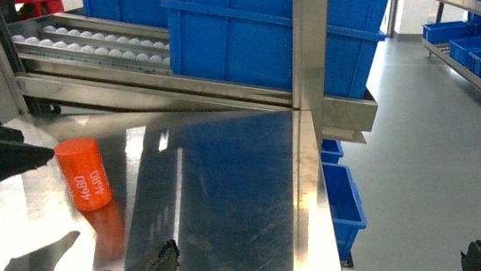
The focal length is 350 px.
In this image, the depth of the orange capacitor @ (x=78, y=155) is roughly 413mm.
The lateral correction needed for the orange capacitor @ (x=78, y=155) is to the left.
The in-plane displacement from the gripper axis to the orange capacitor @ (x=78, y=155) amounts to 261mm left and 122mm down.
